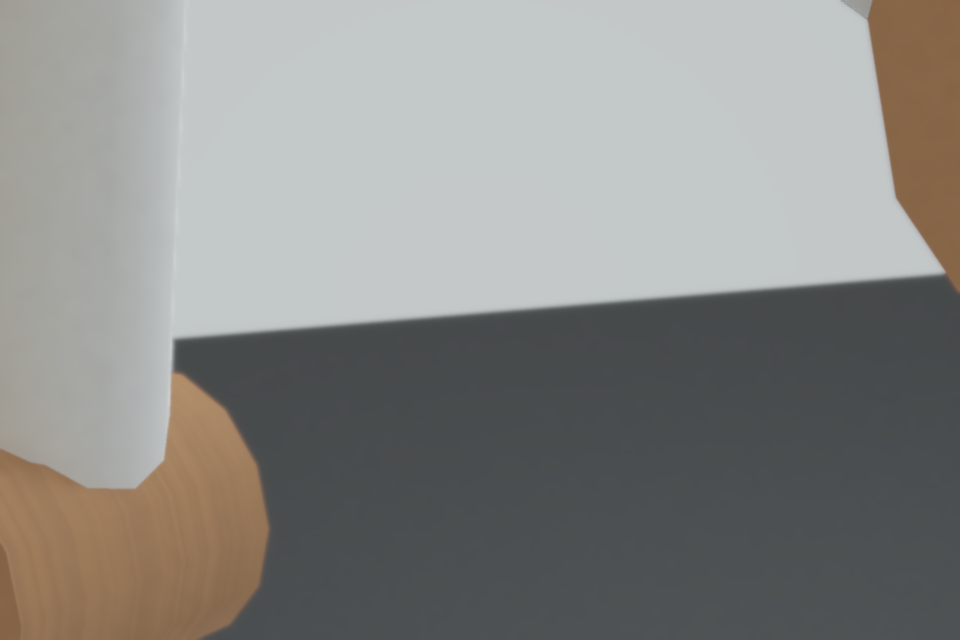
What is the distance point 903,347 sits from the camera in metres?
5.03

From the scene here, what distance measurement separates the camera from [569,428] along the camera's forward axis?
13.350 ft

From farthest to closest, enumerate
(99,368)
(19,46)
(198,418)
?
(198,418)
(99,368)
(19,46)

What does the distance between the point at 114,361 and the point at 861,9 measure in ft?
0.83

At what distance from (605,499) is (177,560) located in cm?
312.2

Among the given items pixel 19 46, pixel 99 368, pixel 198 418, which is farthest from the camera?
pixel 198 418

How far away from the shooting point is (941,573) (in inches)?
122.84

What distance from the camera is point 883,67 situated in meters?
0.17

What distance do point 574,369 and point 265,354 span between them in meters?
0.91

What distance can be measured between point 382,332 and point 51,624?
471.0cm

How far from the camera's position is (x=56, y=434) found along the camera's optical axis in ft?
1.36

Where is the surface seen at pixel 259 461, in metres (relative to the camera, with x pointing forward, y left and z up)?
(3.751, 0.506, -0.325)

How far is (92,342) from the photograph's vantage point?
1.351 feet

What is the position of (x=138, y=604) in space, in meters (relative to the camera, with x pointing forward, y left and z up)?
(0.431, 0.090, -0.075)

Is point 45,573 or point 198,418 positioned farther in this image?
point 198,418

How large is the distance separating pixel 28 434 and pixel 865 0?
271 mm

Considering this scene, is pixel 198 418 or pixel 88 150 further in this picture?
pixel 198 418

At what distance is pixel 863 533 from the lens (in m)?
3.34

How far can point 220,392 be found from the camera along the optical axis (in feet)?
14.28

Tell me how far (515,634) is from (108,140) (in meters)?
2.47

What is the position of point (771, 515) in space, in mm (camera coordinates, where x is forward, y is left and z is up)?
(3439, -613, -411)

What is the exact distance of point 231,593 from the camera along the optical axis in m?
0.47
